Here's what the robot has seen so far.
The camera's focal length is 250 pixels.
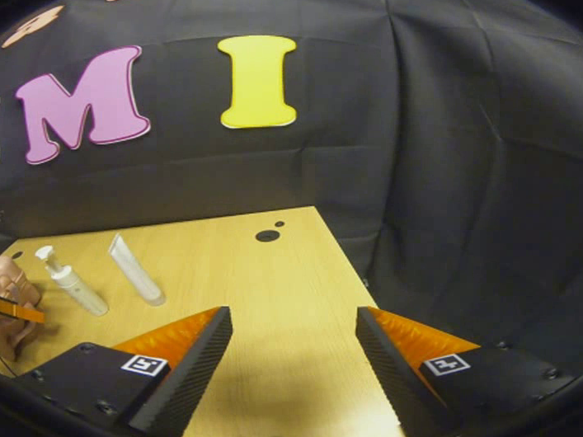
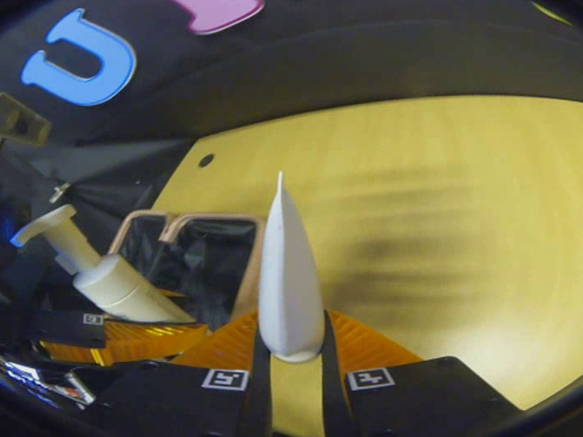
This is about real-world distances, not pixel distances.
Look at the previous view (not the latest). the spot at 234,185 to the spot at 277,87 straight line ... 0.273 m.
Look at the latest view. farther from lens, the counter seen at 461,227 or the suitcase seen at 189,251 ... The suitcase.
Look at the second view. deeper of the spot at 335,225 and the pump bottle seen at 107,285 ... The spot at 335,225.
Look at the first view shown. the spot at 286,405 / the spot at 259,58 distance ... 0.633 m.
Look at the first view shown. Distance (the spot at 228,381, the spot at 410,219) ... 0.564 m.
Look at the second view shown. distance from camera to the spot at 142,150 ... 0.623 m.
